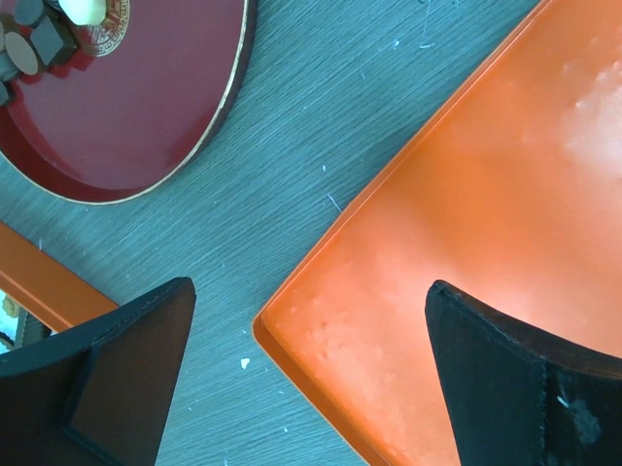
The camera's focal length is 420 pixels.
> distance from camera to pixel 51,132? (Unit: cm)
Estimated at 37 cm.
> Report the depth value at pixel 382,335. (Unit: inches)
Close to 11 in.
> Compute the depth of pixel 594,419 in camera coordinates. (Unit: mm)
I'd estimate 60 mm.
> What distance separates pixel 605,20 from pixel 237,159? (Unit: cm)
Just about 23 cm.
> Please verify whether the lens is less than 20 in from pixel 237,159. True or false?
true
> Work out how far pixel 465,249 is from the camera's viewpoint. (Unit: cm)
I'd say 26 cm.
